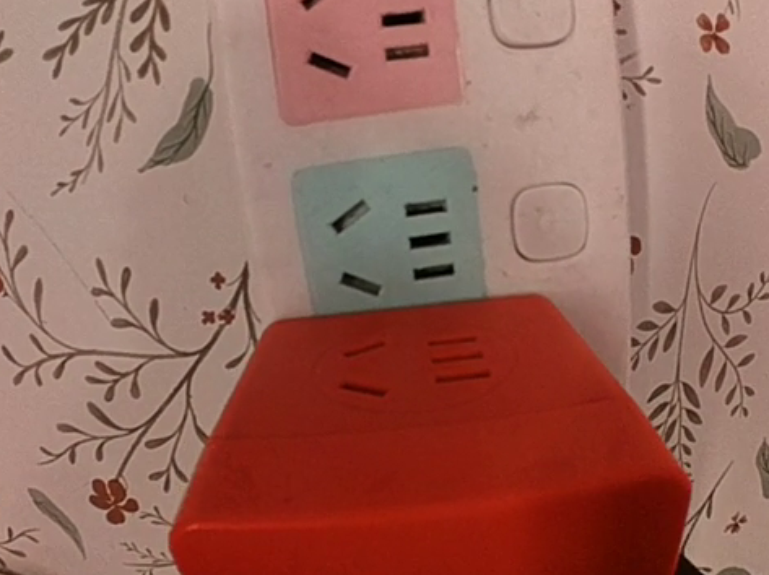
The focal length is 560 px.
Query: Work out how far the gripper fingertips are from the pink round socket hub.
Result: 0.094 meters
